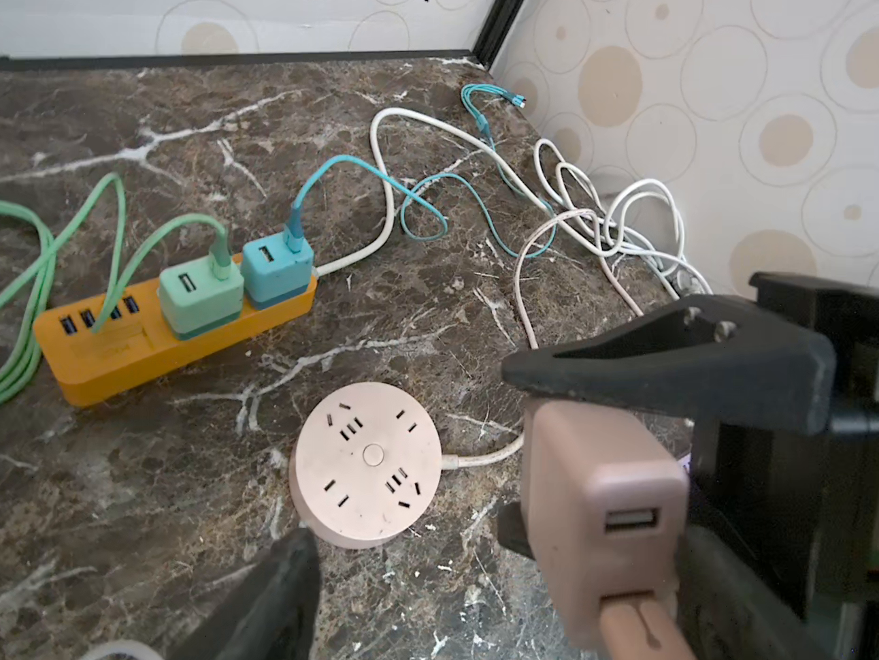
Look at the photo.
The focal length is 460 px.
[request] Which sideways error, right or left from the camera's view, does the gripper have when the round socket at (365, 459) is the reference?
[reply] right
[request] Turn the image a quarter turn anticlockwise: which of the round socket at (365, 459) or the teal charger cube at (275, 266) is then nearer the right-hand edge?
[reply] the round socket
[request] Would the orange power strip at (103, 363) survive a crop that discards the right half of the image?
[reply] yes
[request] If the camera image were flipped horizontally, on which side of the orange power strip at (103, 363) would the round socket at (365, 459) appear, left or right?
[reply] left
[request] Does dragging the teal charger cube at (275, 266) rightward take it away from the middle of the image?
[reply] no
